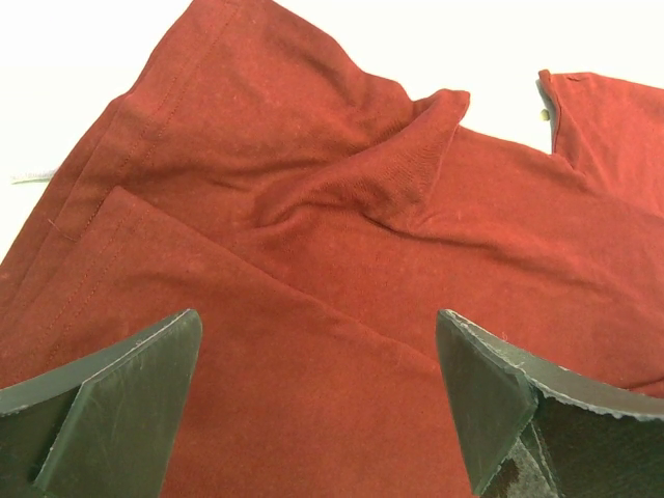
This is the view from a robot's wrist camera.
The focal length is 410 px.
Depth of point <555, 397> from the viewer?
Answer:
0.071 m
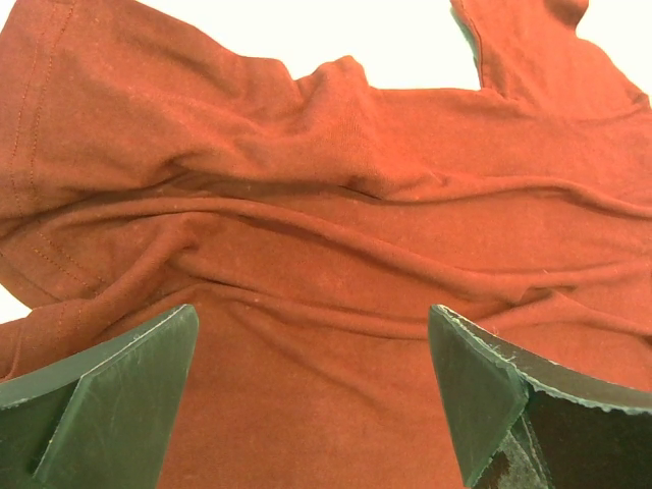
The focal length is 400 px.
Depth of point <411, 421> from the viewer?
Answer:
0.256 m
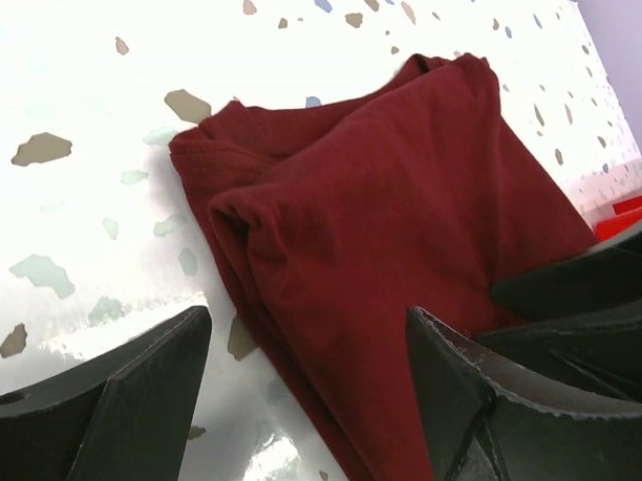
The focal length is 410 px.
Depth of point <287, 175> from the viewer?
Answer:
0.168 m
